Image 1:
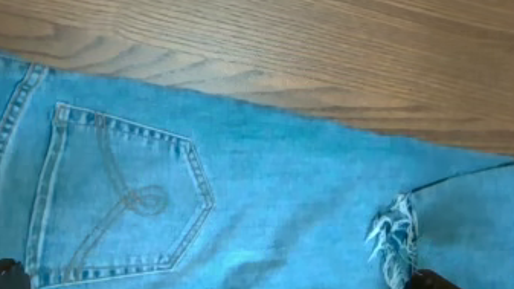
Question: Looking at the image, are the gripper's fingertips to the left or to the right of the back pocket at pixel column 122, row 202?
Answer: right

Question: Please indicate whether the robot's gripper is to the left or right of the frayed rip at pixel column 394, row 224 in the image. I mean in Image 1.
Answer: left

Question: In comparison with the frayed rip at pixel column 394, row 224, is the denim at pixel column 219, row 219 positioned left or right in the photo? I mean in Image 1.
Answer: left

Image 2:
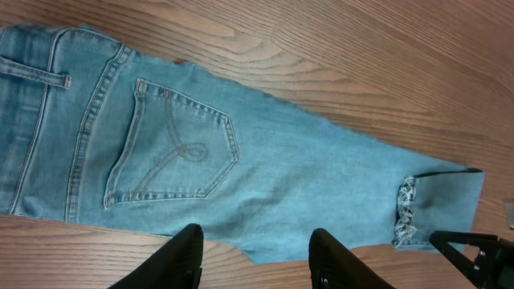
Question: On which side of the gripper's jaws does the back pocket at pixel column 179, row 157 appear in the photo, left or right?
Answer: left

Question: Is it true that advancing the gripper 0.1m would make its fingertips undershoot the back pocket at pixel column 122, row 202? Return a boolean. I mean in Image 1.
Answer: true

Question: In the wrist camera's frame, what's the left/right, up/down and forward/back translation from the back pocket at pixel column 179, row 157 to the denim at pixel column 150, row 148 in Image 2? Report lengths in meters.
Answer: 0.028m left, 0.012m up, 0.017m back

